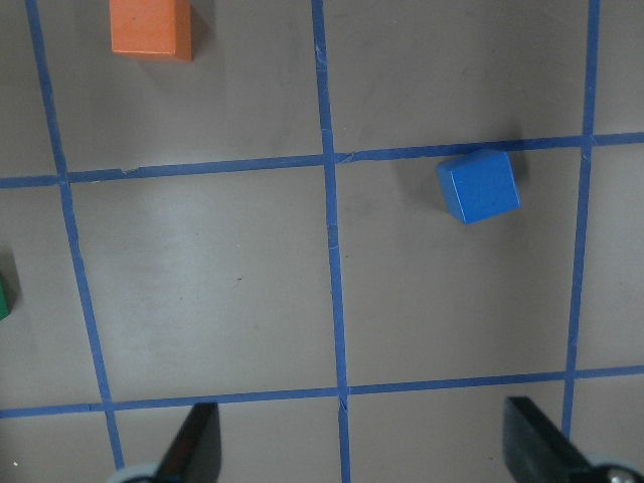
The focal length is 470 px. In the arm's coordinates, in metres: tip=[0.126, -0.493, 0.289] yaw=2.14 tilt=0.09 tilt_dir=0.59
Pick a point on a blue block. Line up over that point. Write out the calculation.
Blue block: pixel (477, 180)
Going straight down, the gripper lands at: (337, 247)
Error right in the picture ≈ 0.115 m
Error up in the picture ≈ 0.065 m
Picture right, in the arm's axes = (cos(yaw), sin(yaw)) = (cos(2.14), sin(2.14)) = (-0.539, 0.842)
Picture up, in the arm's axes = (-sin(yaw), cos(yaw)) = (-0.842, -0.539)
Move = error right × picture right + error up × picture up = 0.115 × (-0.539, 0.842) + 0.065 × (-0.842, -0.539) = (-0.117, 0.062) m
Goal = tip + move = (0.126, -0.493) + (-0.117, 0.062) = (0.009, -0.431) m
Length of the move = √((-0.117)² + 0.062²) = 0.132 m
Lined up before moving (within 0.02 m)? 0.132 ≥ 0.02, so no
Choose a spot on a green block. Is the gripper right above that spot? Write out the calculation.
Green block: pixel (3, 301)
Going straight down, the gripper lands at: (337, 247)
Error right in the picture ≈ -0.323 m
Error up in the picture ≈ -0.048 m
Picture right, in the arm's axes = (cos(yaw), sin(yaw)) = (cos(2.14), sin(2.14)) = (-0.539, 0.842)
Picture up, in the arm's axes = (-sin(yaw), cos(yaw)) = (-0.842, -0.539)
Move = error right × picture right + error up × picture up = -0.323 × (-0.539, 0.842) + (-0.048) × (-0.842, -0.539) = (0.215, -0.246) m
Goal = tip + move = (0.126, -0.493) + (0.215, -0.246) = (0.341, -0.739) m
Length of the move = √(0.215² + (-0.246)²) = 0.327 m
Lined up (within 0.02 m)? 0.327 ≥ 0.02, so no
